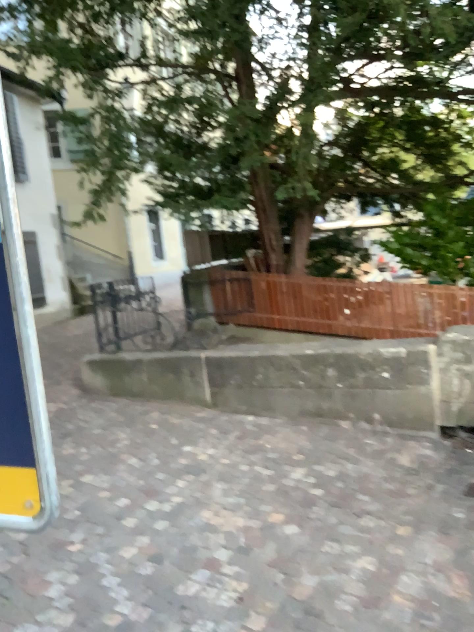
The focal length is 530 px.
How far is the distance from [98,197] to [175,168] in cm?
73

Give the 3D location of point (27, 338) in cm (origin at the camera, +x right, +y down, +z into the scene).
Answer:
(-35, 5, 90)

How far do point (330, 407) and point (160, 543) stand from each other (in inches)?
83.5

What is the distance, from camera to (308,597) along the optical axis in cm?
235

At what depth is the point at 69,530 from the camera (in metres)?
3.20

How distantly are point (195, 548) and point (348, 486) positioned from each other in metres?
1.14

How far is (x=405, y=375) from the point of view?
427 cm

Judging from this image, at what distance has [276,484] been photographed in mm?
3588

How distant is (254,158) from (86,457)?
2.89 meters

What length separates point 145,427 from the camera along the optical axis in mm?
4922

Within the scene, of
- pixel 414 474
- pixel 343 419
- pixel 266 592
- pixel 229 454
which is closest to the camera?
pixel 266 592

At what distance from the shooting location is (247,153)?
4.67m

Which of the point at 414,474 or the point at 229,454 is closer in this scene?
the point at 414,474

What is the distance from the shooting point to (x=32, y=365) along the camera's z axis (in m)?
0.92

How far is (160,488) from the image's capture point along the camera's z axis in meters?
3.63

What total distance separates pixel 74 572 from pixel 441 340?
3.00 metres

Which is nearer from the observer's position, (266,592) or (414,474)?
(266,592)

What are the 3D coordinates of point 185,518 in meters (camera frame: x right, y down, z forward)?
(-0.30, 1.25, 3.19)

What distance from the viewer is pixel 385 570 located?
251 cm

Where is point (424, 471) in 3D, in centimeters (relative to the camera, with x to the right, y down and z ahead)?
(128, 111, 362)

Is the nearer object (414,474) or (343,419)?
(414,474)

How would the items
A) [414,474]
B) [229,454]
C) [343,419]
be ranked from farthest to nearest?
1. [343,419]
2. [229,454]
3. [414,474]

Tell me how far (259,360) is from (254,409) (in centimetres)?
48
